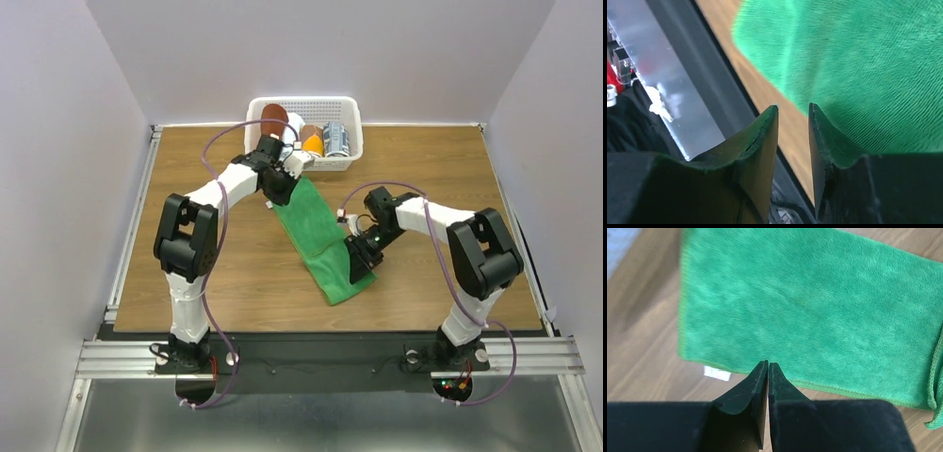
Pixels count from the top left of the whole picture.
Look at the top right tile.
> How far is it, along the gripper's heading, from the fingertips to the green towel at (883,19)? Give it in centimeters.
About 1.9 centimeters.
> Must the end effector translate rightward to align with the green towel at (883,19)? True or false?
True.
